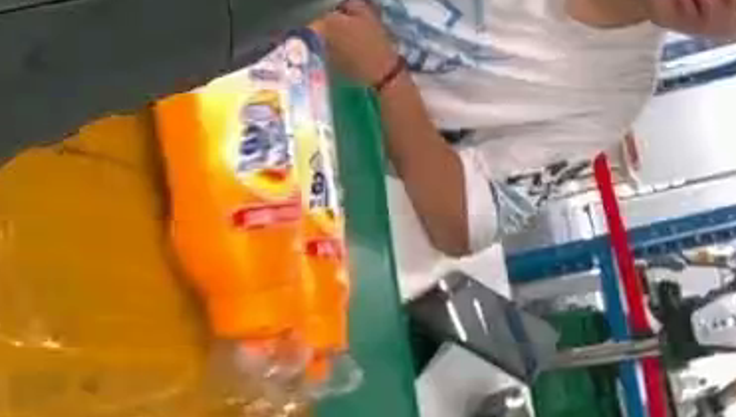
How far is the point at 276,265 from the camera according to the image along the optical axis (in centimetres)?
52.7

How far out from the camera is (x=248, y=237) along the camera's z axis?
51.6 centimetres

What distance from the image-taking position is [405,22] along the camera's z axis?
956mm

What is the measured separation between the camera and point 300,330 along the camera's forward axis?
1.824 ft

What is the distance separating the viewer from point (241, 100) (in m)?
0.523

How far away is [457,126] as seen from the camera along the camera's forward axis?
1.001m

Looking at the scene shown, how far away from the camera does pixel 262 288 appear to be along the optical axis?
52.6 cm
